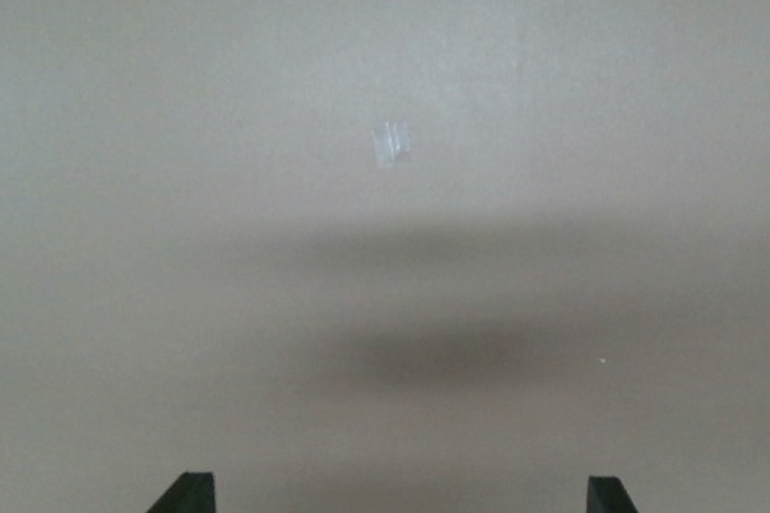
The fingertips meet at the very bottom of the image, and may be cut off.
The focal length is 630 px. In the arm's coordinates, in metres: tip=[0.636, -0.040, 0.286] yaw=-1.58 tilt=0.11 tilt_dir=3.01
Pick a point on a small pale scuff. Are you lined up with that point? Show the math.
Small pale scuff: at (392, 145)
Going straight down, the gripper lands at: (434, 258)
Error right in the picture ≈ -0.027 m
Error up in the picture ≈ 0.081 m
Picture right, in the arm's axes = (cos(yaw), sin(yaw)) = (cos(-1.58), sin(-1.58)) = (-0.009, -1.000)
Picture up, in the arm's axes = (-sin(yaw), cos(yaw)) = (1.000, -0.009)
Move = error right × picture right + error up × picture up = -0.027 × (-0.009, -1.000) + 0.081 × (1.000, -0.009) = (0.081, 0.026) m
Goal = tip + move = (0.636, -0.040) + (0.081, 0.026) = (0.717, -0.014) m
Distance to move = √(0.081² + 0.026²) = 0.085 m
Lined up (within 0.02 m)? 0.085 ≥ 0.02, so no
